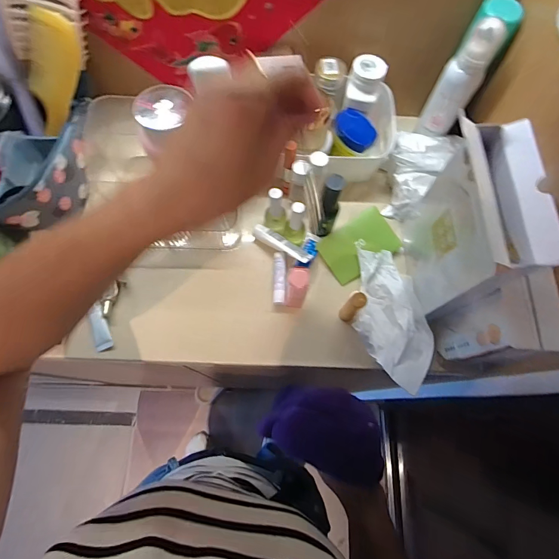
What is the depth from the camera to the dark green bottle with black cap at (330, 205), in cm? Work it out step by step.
Edge pixels: (336, 174), (321, 237)
True span parallel to the image plane ≈ 8.1 cm
Span in the image = sqrt((336 - 321)^2 + (237 - 174)^2) = 65 px
Focal length ≈ 350 px
Distance from the camera = focal length * true span / span in the image = 350 * 8.1 / 65 = 43.6 cm
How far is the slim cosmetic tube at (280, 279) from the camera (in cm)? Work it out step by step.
Edge pixels: (279, 252), (279, 306)
True span parallel to the image plane ≈ 7.0 cm
Span in the image = 306 - 252 = 54 px
Distance from the camera = focal length * true span / span in the image = 350 * 7.0 / 54 = 45.4 cm
